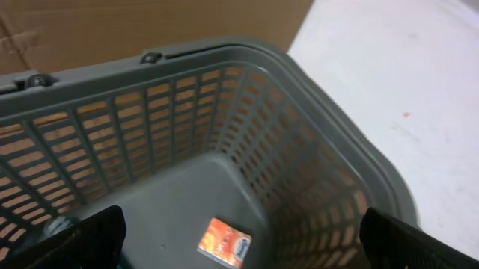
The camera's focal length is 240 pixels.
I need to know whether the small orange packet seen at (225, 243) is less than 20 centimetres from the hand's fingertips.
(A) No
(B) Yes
(A) No
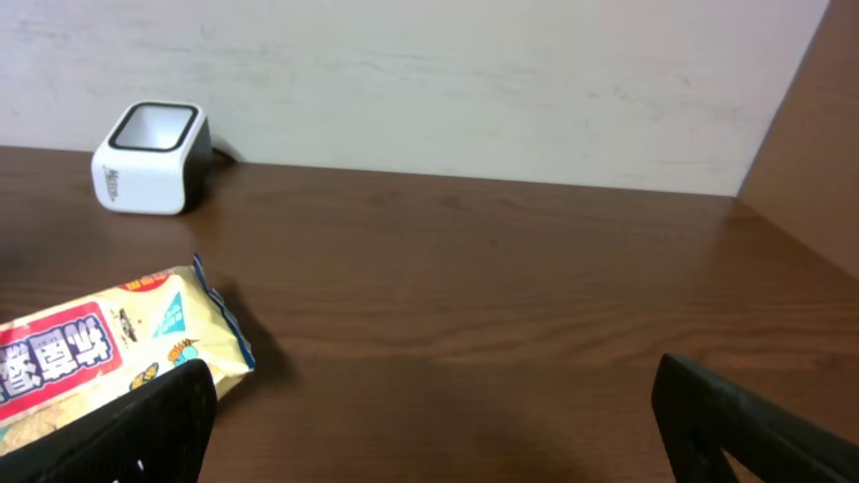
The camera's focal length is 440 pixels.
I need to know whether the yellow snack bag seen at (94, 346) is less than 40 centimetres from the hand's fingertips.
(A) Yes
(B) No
(A) Yes
